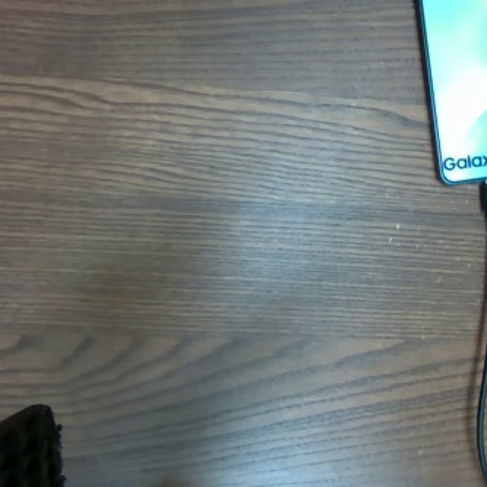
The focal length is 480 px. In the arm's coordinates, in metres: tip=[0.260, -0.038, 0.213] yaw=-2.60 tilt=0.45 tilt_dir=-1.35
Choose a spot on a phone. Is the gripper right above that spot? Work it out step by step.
Phone: pixel (477, 48)
Going straight down, the gripper lands at: (235, 305)
Error right in the image ≈ 0.163 m
Error up in the image ≈ 0.176 m
Image right, in the arm's axes = (cos(yaw), sin(yaw)) = (cos(-2.60), sin(-2.60)) = (-0.857, -0.516)
Image up, in the arm's axes = (-sin(yaw), cos(yaw)) = (0.516, -0.857)
Move = error right × image right + error up × image up = 0.163 × (-0.857, -0.516) + 0.176 × (0.516, -0.857) = (-0.049, -0.235) m
Goal = tip + move = (0.260, -0.038) + (-0.049, -0.235) = (0.211, -0.273) m
Length of the move = √((-0.049)² + (-0.235)²) = 0.240 m
Lined up (within 0.02 m)? 0.240 ≥ 0.02, so no
